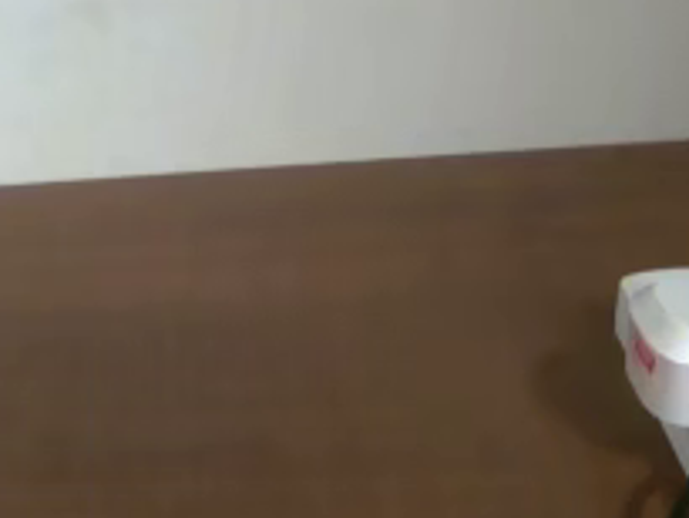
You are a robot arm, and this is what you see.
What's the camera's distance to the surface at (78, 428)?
Roughly 41.0 cm.

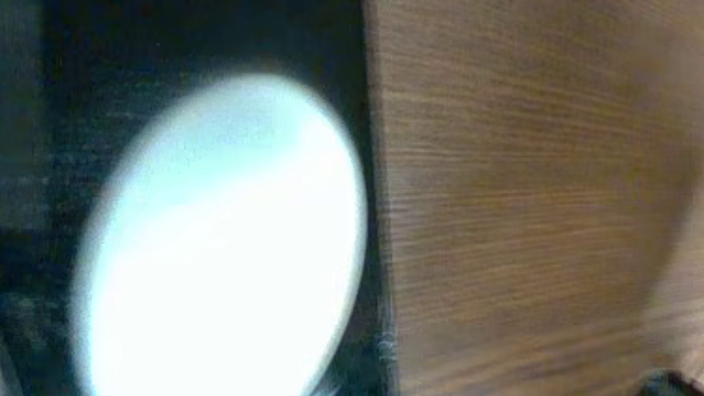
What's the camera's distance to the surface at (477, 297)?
Roughly 15.9 cm.

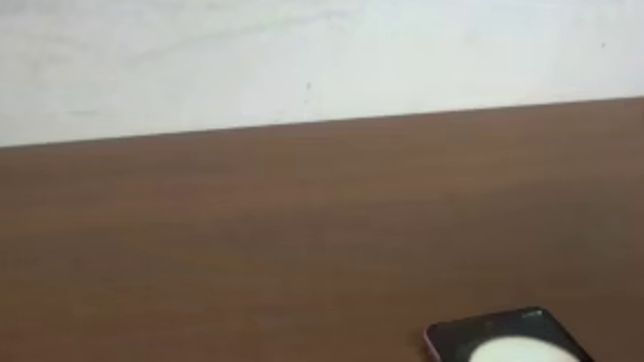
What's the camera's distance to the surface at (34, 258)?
Roughly 44.5 cm.

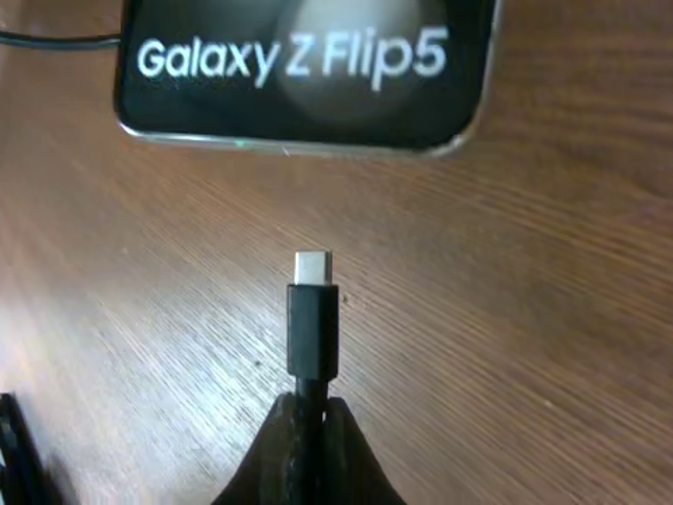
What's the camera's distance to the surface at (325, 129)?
Roughly 7.2 cm.

